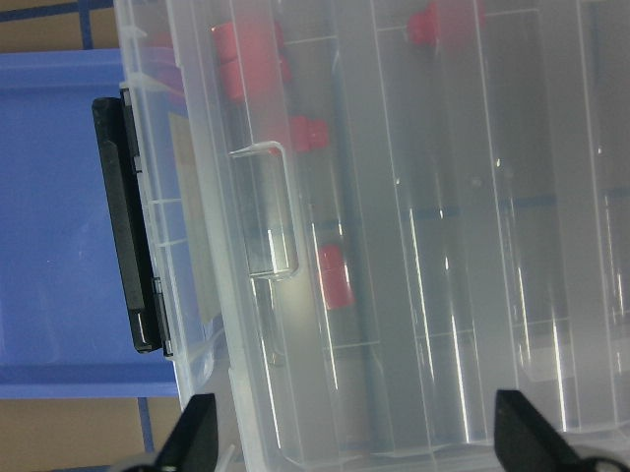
Depth of pixel column 80, row 356 from the viewer?
A: 34.7 in B: 10.0 in C: 64.5 in D: 18.6 in
D
Pixel column 97, row 348 vs pixel column 179, row 431: is the first one nearer the camera?
A: Yes B: No
B
What's the z-distance of pixel column 50, row 452 from the camera?
A: 10.0 in B: 19.1 in C: 36.6 in D: 5.2 in
B
Camera-to-pixel column 15, row 174 range?
A: 18.0 in B: 36.8 in
A
What's the depth of pixel column 74, row 116 in this frame?
A: 29.0 in B: 47.5 in C: 10.8 in D: 17.7 in
D
Find the depth of pixel column 57, row 85.
A: 76.5 in B: 17.6 in C: 36.7 in D: 159.7 in
B
Between pixel column 179, row 431 and pixel column 80, row 356, what's the distance?
A: 8.8 in B: 4.8 in C: 2.6 in D: 16.4 in
D
How far apart are pixel column 74, row 116 and pixel column 50, row 452 in real space, point to point?
A: 14.0 in B: 26.2 in
A
